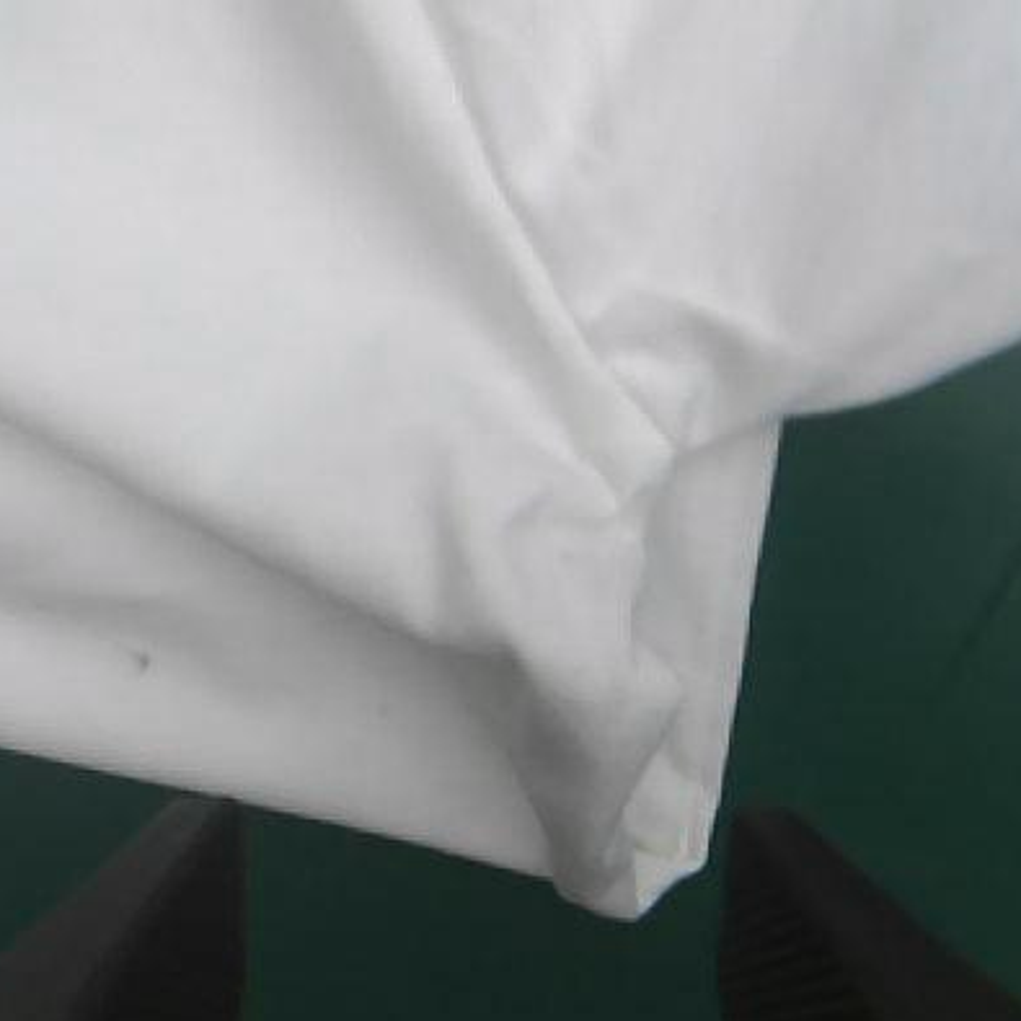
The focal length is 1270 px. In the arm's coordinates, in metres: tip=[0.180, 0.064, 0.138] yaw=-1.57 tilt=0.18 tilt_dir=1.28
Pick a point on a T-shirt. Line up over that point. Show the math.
T-shirt: at (293, 389)
Going straight down, the gripper lands at: (548, 671)
Gap right in the picture ≈ -0.036 m
Gap up in the picture ≈ 0.037 m
Picture right, in the arm's axes = (cos(yaw), sin(yaw)) = (cos(-1.57), sin(-1.57)) = (0.001, -1.000)
Picture up, in the arm's axes = (-sin(yaw), cos(yaw)) = (1.000, 0.001)
Move = gap right × picture right + gap up × picture up = -0.036 × (0.001, -1.000) + 0.037 × (1.000, 0.001) = (0.037, 0.036) m
Goal = tip + move = (0.180, 0.064) + (0.037, 0.036) = (0.217, 0.100) m
Distance to move = √(0.037² + 0.036²) = 0.052 m
Lined up already (within 0.02 m)? 0.052 ≥ 0.02, so no
